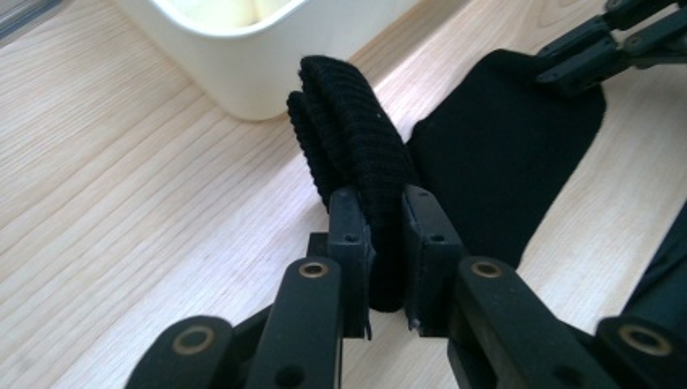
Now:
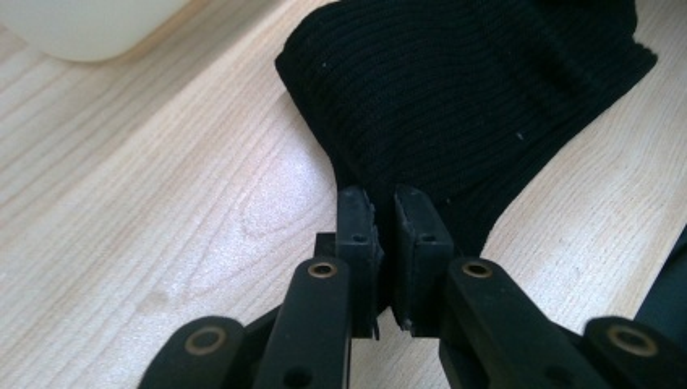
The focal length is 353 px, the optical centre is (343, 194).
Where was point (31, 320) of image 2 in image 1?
[222, 287]
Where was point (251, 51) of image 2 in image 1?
hidden
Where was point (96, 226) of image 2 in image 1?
[260, 228]
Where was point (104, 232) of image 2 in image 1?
[266, 233]
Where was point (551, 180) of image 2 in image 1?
[563, 212]
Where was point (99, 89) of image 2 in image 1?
[259, 138]
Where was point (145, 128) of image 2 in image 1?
[290, 165]
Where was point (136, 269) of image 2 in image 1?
[287, 258]
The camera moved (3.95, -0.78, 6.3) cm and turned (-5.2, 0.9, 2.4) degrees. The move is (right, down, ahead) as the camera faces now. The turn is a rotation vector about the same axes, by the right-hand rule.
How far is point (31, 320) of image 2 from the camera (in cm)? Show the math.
Same point in image 1: (222, 287)
Lens distortion: small
Corrected for the turn = (222, 287) rotated by (5.2, -0.9, -2.4) degrees = (222, 259)
Parallax in x = 222 - 31 = 191 px
Pixels from centre = 222 - 343 = -121 px
Depth = (focal length * move right - pixels from centre * move ahead) / parallax = (353 * 3.95 - (-121) * 6.3) / 191 = (1394.35 - (-762.3)) / 191 = 2156.65 / 191 = 11.3 cm
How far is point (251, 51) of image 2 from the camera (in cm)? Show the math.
Same point in image 1: hidden, so can't triangulate
Depth by eye ≈ 14.0 cm
